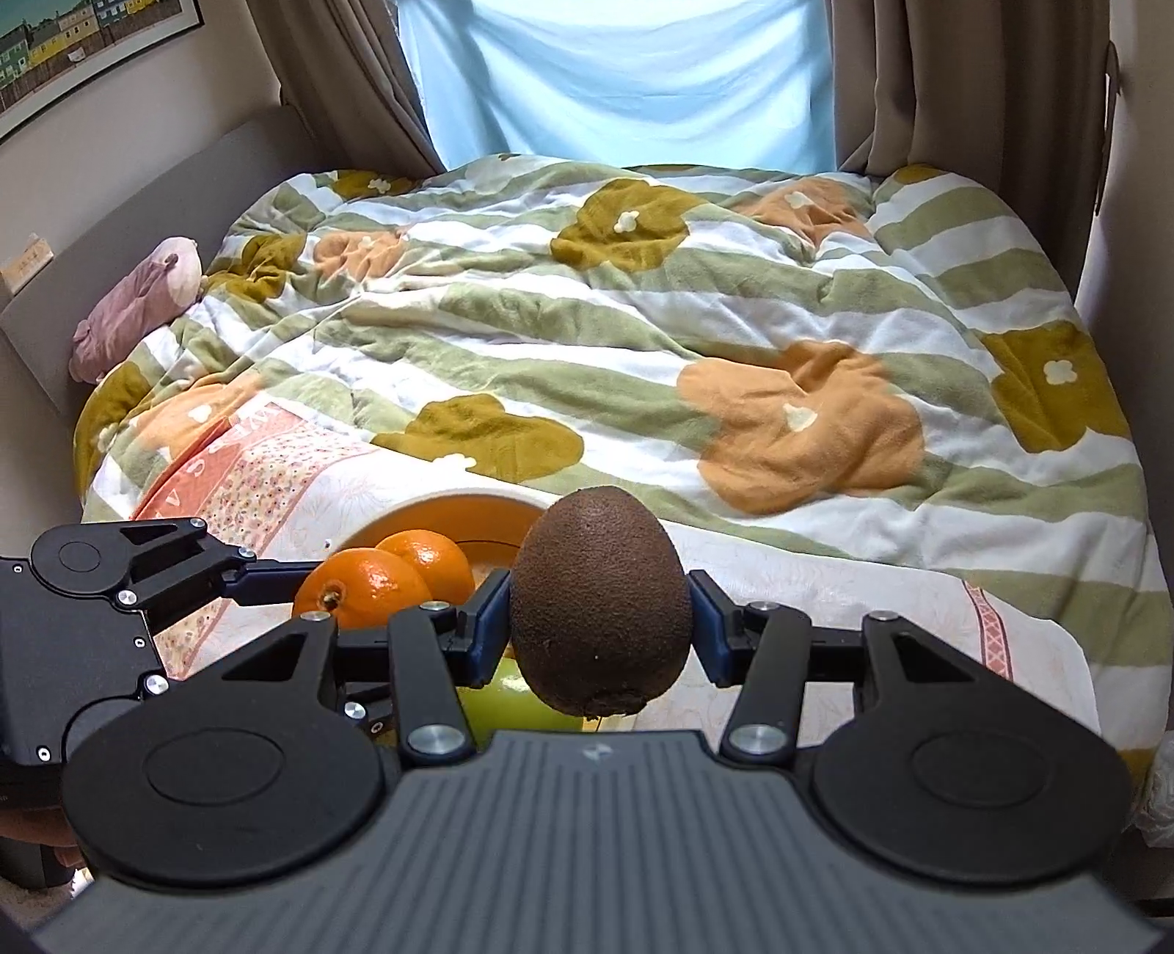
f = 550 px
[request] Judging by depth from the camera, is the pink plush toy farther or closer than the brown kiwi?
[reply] farther
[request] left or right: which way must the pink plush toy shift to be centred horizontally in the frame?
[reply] right
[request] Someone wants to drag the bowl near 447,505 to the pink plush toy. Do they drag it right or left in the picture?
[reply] left
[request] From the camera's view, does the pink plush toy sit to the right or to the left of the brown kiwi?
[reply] left
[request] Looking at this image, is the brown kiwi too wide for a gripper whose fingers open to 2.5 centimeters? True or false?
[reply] true
